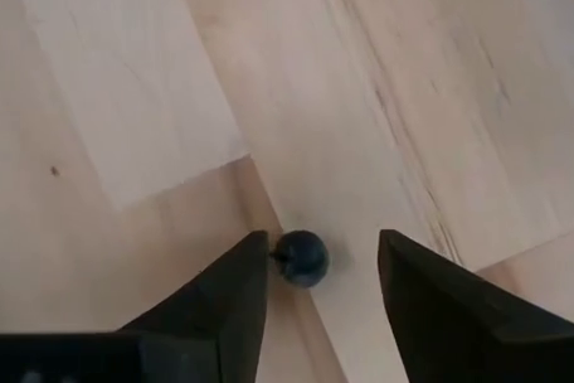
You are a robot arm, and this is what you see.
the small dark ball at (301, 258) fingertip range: 0.8 cm
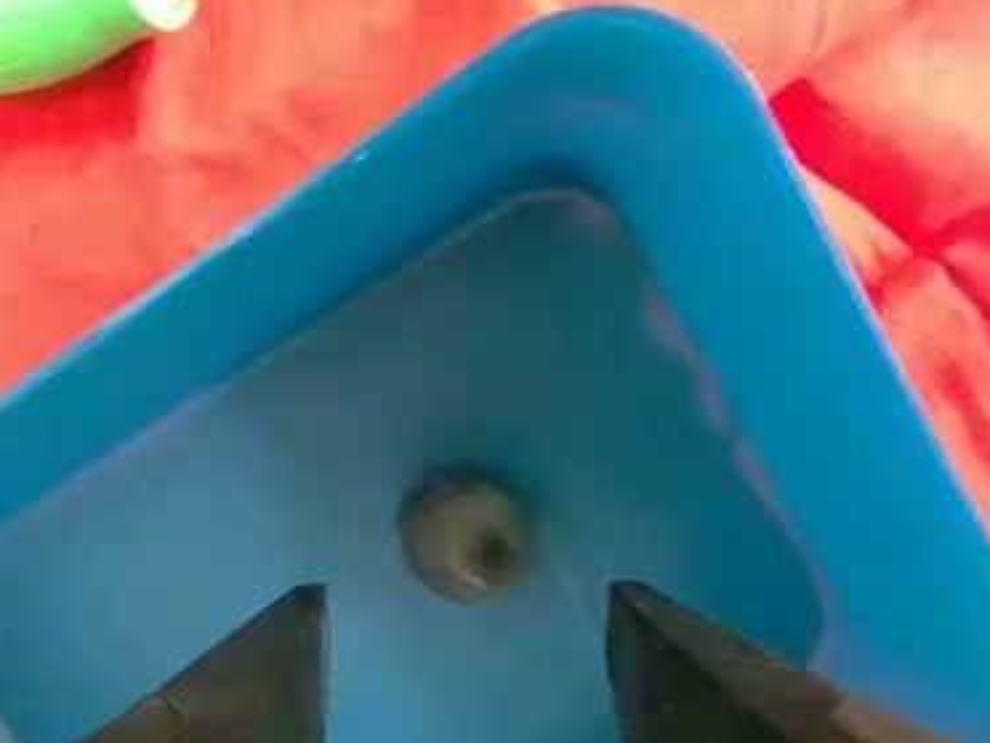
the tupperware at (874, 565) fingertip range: 6.9 cm
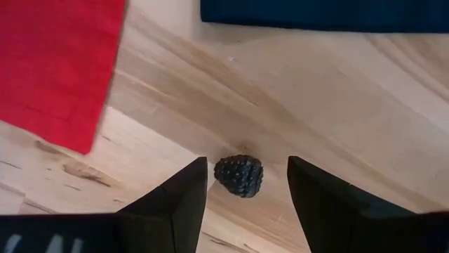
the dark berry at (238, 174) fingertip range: 1.5 cm
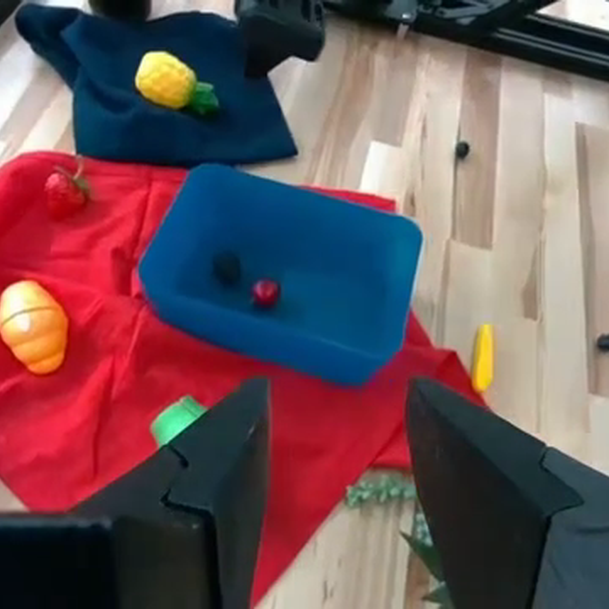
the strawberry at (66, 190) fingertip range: 41.4 cm
